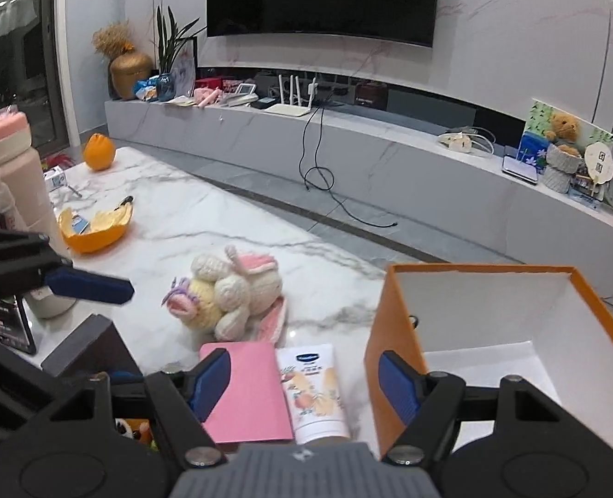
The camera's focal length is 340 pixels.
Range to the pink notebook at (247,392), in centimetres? ~26.7 centimetres
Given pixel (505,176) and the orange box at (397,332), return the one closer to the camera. the orange box at (397,332)
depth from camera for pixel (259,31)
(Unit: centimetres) ~146.4 centimetres
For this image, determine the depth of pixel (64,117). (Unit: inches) ~83.6 inches
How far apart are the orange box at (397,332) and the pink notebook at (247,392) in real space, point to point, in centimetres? ~13.5 centimetres
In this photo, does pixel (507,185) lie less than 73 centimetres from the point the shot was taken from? no
